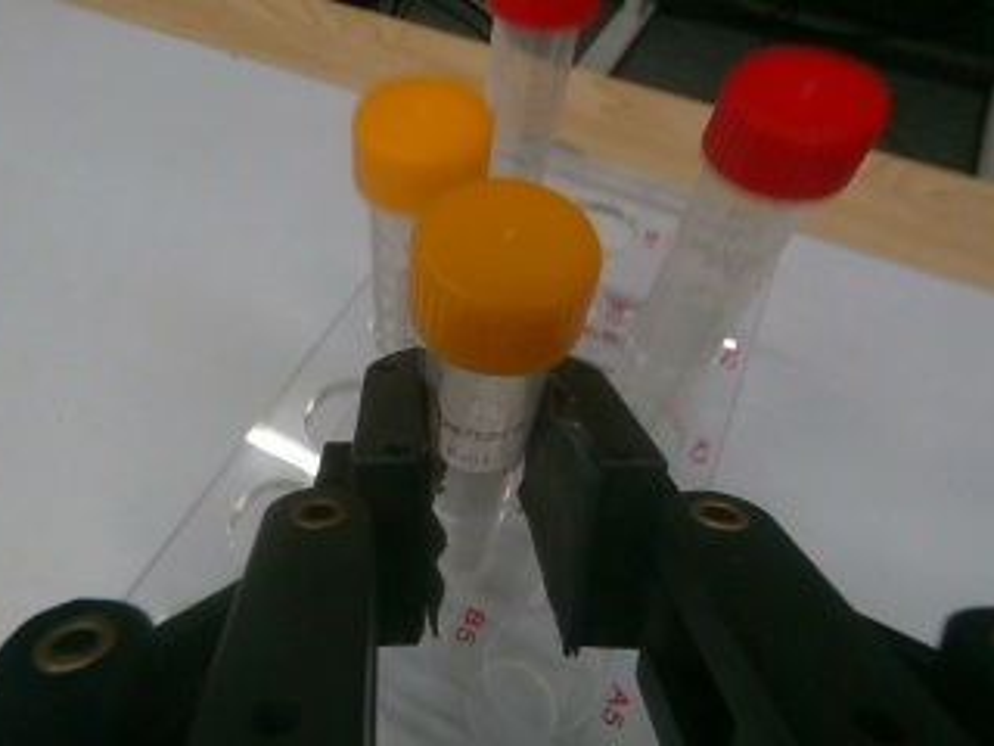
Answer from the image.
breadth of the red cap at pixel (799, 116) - 2 centimeters.
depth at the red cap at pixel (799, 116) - 9 centimeters.
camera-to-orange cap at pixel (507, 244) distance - 6 centimeters.
